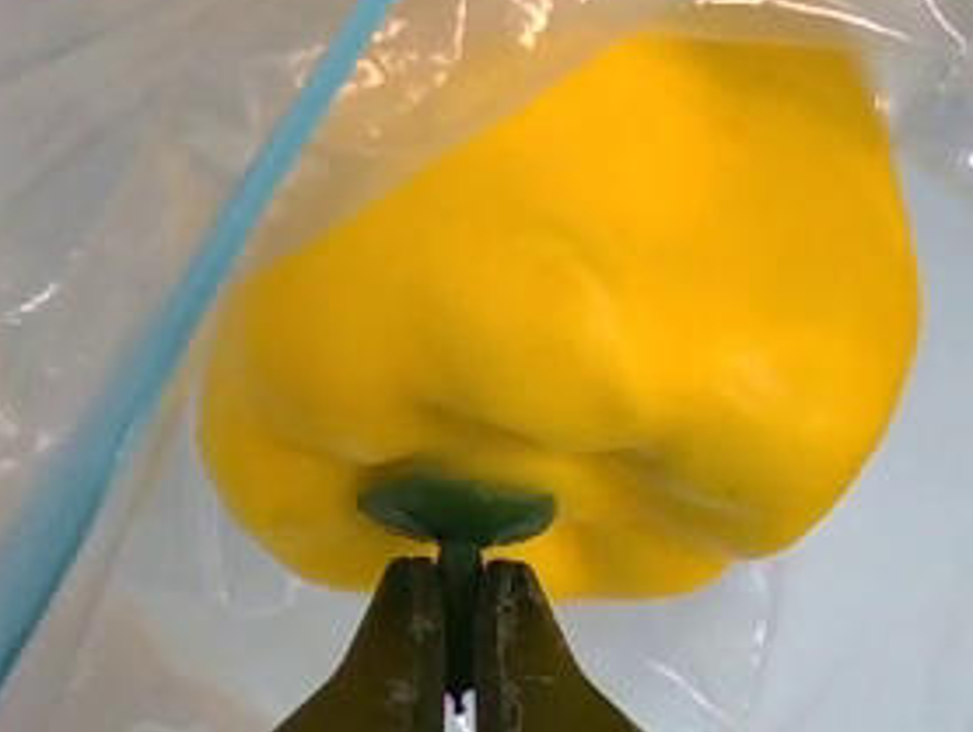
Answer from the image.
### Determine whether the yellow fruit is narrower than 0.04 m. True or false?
false

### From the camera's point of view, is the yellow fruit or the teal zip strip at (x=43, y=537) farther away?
teal zip strip

